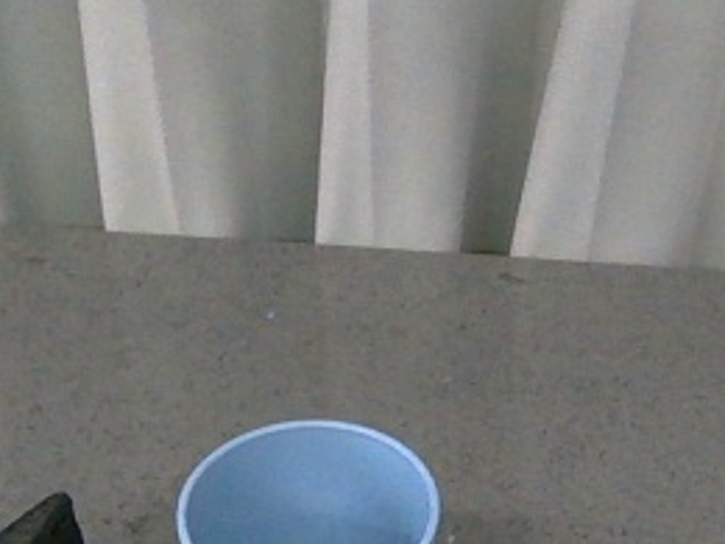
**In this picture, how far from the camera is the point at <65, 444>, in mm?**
Around 523 millimeters

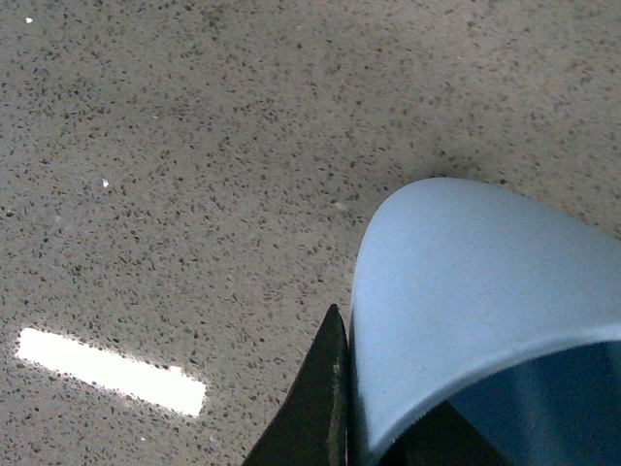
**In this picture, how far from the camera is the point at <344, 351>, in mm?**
Around 80 millimeters

